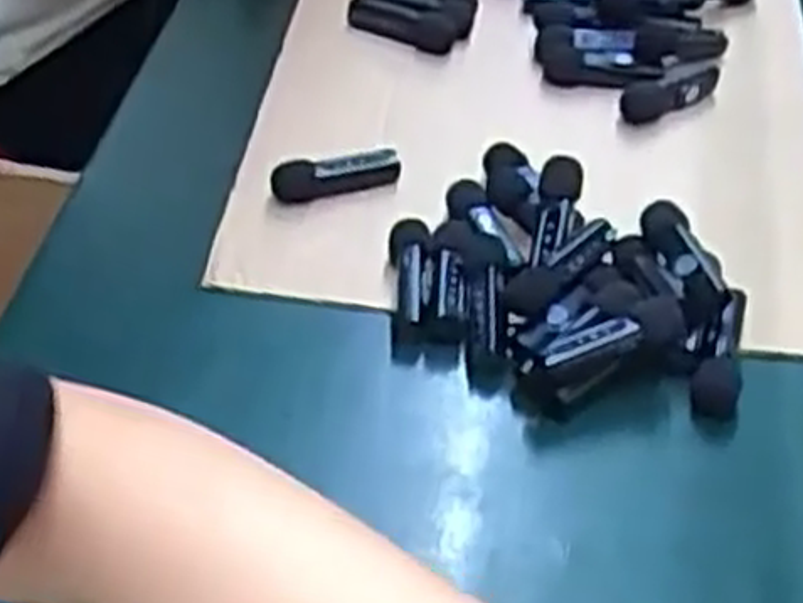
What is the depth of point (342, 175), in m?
0.59
